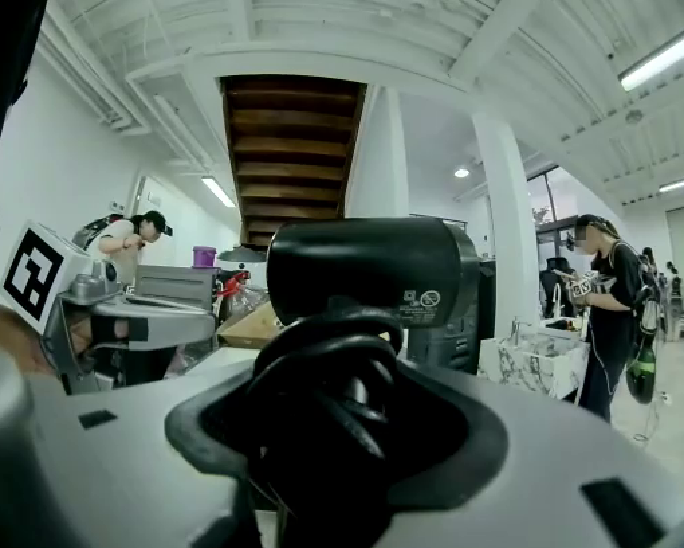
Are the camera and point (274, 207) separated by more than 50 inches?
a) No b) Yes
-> b
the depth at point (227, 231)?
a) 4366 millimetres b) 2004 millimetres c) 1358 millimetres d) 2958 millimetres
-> a
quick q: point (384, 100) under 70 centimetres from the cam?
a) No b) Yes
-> a
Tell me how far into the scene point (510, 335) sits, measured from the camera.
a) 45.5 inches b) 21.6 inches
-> a
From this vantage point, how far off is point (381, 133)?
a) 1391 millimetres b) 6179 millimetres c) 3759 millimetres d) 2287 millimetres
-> a
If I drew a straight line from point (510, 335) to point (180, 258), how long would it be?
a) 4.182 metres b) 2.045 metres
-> a
